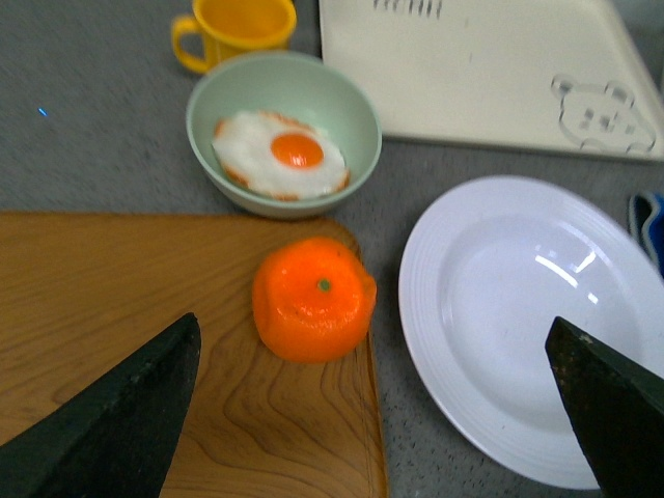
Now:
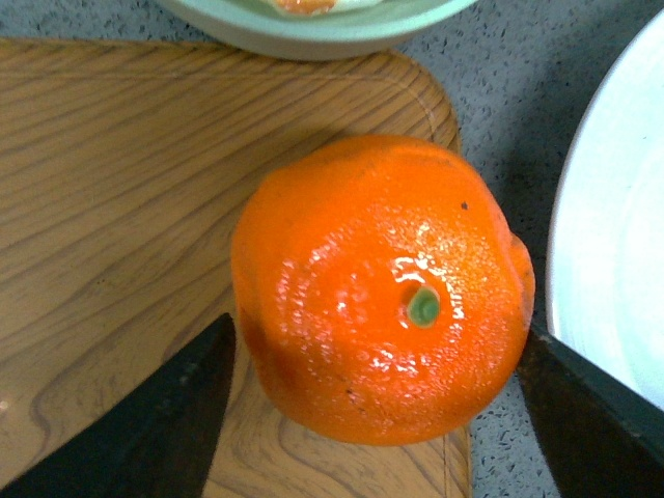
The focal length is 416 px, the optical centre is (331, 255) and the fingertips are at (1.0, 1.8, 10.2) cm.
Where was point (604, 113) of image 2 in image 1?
[418, 234]
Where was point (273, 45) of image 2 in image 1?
[271, 211]
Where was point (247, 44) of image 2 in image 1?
[260, 211]
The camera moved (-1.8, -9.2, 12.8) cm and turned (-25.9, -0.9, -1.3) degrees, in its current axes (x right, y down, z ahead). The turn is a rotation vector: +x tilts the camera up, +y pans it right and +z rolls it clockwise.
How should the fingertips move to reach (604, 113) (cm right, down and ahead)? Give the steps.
Same point in image 1: (418, 234)
Lens distortion: small
With the camera's turn undone = (418, 234) rotated by (25.9, 0.9, 1.3) degrees = (440, 28)
Disparity in x = 440 - 604 = -164 px
Pixels from centre = 440 - 331 = 109 px
Depth = (focal length * move right - pixels from centre * move ahead) / disparity = (416 * (-1.8) - 109 * 12.8) / (-164) = (-748.8 - 1395.2) / (-164) = -2144 / (-164) = 13.1 cm
Right of the camera = (x - centre x) * depth / focal length = (604 - 331) * 13.1 / 416 = 8.6 cm
Down from the camera = (y - centre y) * depth / focal length = (113 - 255) * 13.1 / 416 = -4.5 cm
Offset = (right, down, depth) - fingertips = (8.6, -4.5, 13.1) - (1.0, 1.8, 10.2) = (7.6, -6.3, 2.9) cm
Between the fingers? no
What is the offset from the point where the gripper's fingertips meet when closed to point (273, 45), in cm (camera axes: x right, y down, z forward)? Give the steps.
Same point in image 1: (271, 211)
Lens distortion: small
With the camera's turn undone = (271, 211) rotated by (25.9, 0.9, 1.3) degrees = (272, -6)
Disparity in y = -6 - 45 = -51 px
Pixels from centre = -6 - 255 = -261 px
Depth = (focal length * move down - pixels from centre * move ahead) / disparity = (416 * (-9.2) - (-261) * 12.8) / (-51) = (-3827.2 - (-3340.8)) / (-51) = -486.4 / (-51) = 9.5 cm
Right of the camera = (x - centre x) * depth / focal length = (273 - 331) * 9.5 / 416 = -1.3 cm
Down from the camera = (y - centre y) * depth / focal length = (45 - 255) * 9.5 / 416 = -4.8 cm
Offset = (right, down, depth) - fingertips = (-1.3, -4.8, 9.5) - (1.0, 1.8, 10.2) = (-2.3, -6.6, -0.7) cm
Between the fingers? no
